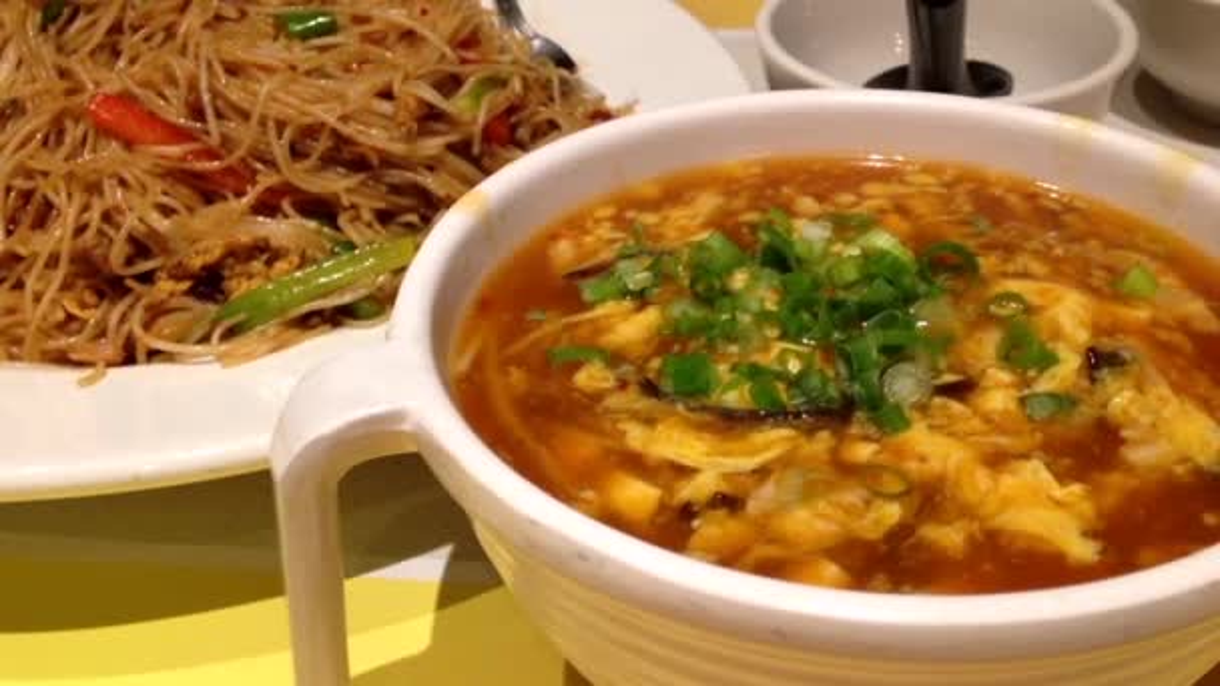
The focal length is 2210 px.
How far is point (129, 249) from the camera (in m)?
0.52
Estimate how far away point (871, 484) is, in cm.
35.5
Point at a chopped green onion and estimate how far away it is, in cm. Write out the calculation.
Pixel: (316, 283)
Edge pixels: (215, 319), (418, 243)
Size in pixels = sqrt((418 - 215)^2 + (319 - 243)^2) = 217 px
True size ≈ 4.8 cm
Distance from the camera = focal length * true size / size in pixels = 2210 * 4.8 / 217 = 48.9 cm
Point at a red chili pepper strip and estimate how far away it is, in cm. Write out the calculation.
Pixel: (165, 135)
Edge pixels: (91, 101), (281, 195)
Size in pixels = sqrt((281 - 91)^2 + (195 - 101)^2) = 212 px
True size ≈ 5.2 cm
Distance from the camera = focal length * true size / size in pixels = 2210 * 5.2 / 212 = 54.2 cm
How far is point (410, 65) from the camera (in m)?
0.55
